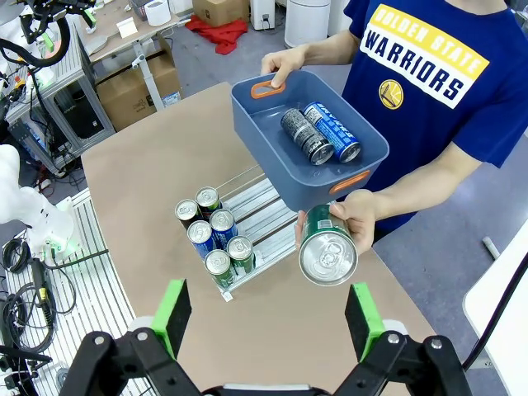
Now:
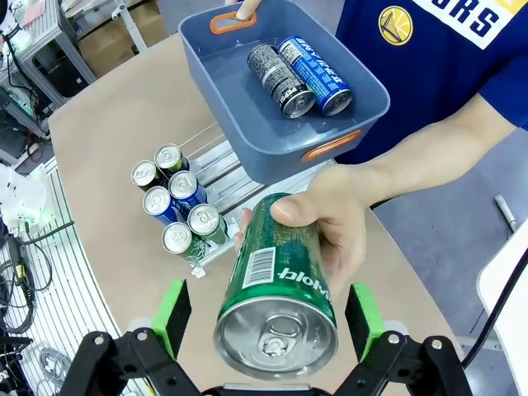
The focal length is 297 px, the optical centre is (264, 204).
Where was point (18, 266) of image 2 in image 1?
[42, 289]
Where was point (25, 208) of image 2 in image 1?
[53, 235]
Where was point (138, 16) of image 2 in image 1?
[154, 68]
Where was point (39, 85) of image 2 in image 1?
[57, 123]
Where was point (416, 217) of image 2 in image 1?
[409, 261]
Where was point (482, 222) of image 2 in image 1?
[471, 263]
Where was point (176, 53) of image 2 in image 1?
[205, 108]
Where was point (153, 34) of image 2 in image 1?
[168, 86]
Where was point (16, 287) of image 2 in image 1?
[36, 309]
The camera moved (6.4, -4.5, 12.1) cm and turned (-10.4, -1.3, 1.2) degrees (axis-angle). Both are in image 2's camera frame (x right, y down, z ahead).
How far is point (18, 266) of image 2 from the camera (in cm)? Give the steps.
Match in image 1: (42, 289)
Lens distortion: too large to triangulate
Estimated depth ≈ 69.5 cm
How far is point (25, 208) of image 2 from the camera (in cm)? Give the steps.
Match in image 1: (53, 235)
Lens distortion: too large to triangulate
Estimated depth ≈ 70.8 cm
